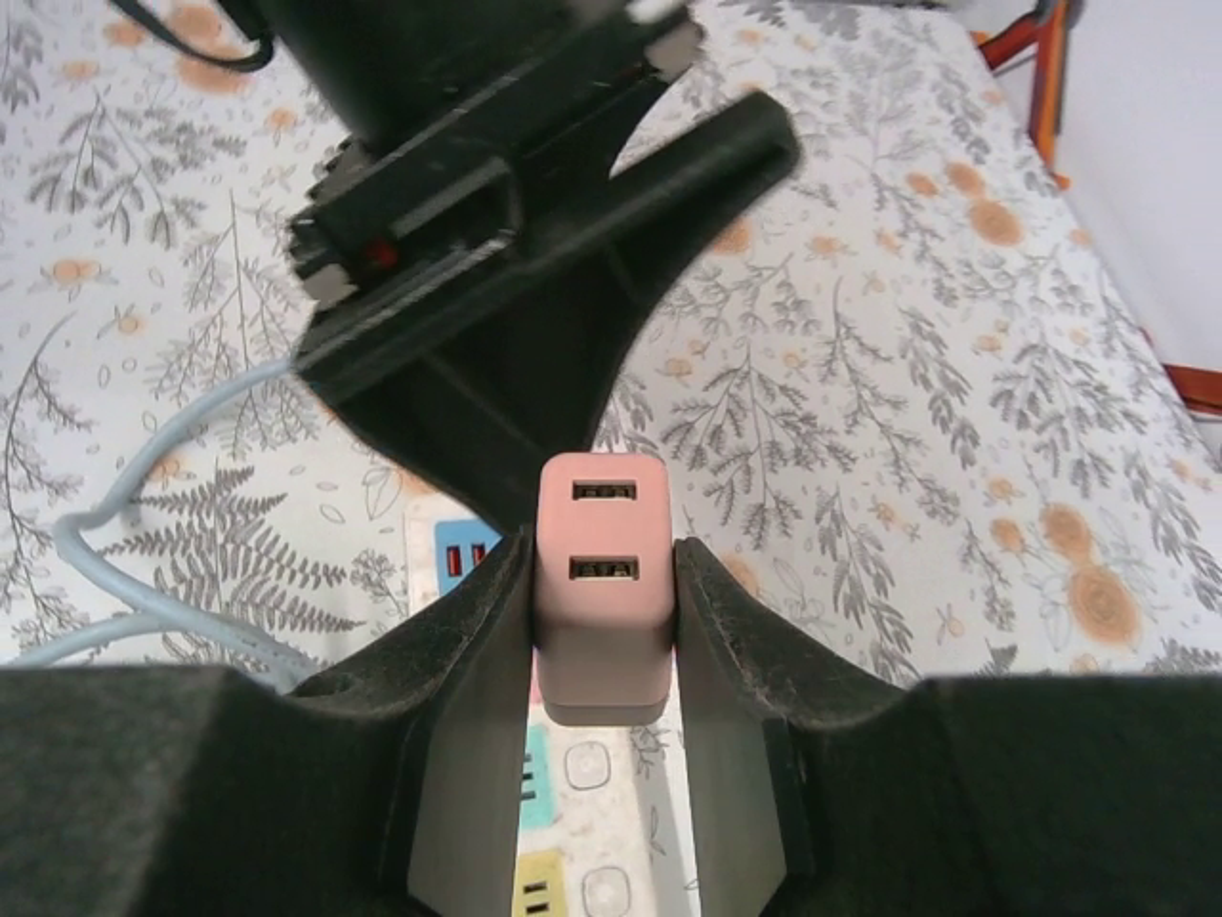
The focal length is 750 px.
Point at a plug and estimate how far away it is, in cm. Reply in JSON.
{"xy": [604, 597], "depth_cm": 13.1}
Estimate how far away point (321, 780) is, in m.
0.047
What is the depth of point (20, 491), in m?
0.308
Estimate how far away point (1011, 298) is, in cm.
47.9
